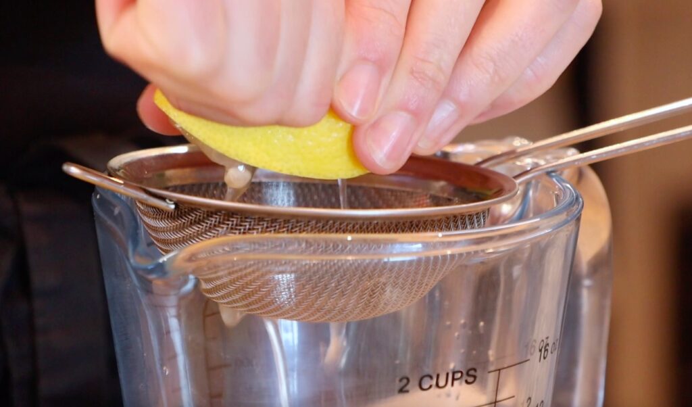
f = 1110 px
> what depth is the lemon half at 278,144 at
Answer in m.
Its depth is about 0.294 meters.
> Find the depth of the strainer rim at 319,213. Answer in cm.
Roughly 28.4 centimeters from the viewpoint.
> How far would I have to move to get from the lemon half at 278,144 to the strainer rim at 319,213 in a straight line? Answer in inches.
I'd say 0.9 inches.
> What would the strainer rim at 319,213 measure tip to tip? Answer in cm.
About 10.9 centimeters.
